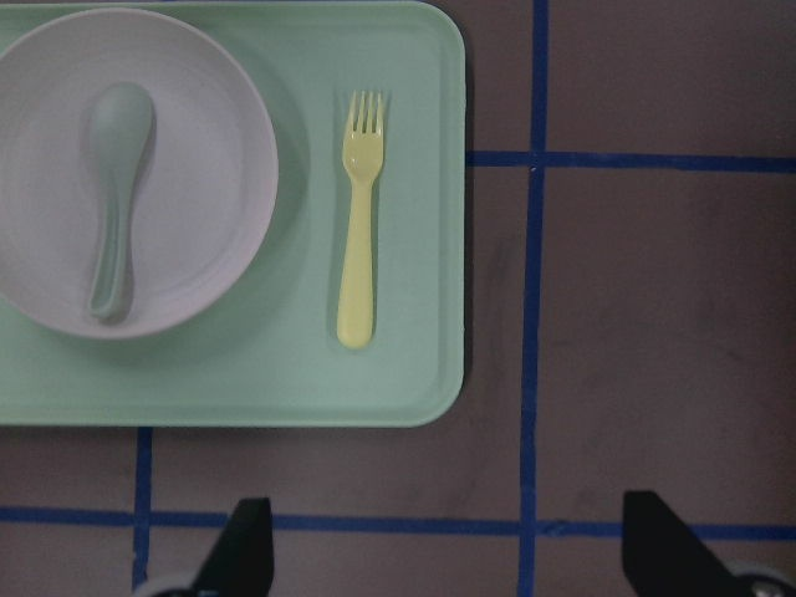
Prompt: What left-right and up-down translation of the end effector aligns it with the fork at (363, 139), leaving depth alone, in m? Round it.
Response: Left 0.04 m; up 0.14 m.

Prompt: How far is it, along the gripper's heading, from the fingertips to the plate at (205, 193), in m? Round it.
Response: 0.21 m.

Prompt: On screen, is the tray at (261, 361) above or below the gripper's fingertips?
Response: Above.

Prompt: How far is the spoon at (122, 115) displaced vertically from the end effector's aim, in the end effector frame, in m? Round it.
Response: Up 0.15 m.

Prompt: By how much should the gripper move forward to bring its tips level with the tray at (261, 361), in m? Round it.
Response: 0.20 m.

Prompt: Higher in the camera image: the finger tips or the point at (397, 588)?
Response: The finger tips.

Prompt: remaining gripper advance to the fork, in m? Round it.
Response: 0.22 m.

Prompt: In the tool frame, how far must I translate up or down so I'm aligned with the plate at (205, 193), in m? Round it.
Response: Up 0.10 m.

